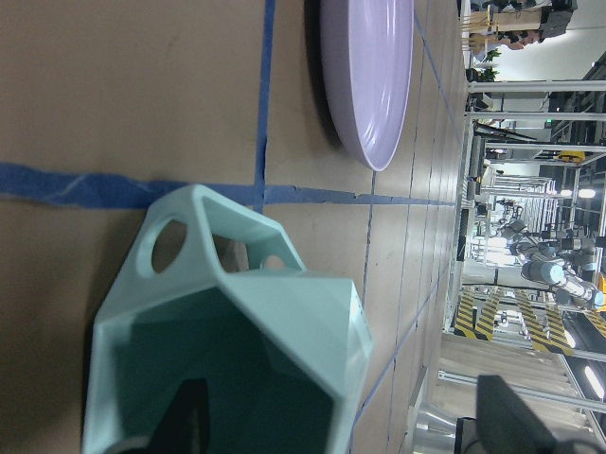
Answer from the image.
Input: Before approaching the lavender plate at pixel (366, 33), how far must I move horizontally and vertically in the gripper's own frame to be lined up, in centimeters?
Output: 3.7 cm to the right; 19.5 cm up
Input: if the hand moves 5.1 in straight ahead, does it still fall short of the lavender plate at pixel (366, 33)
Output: yes
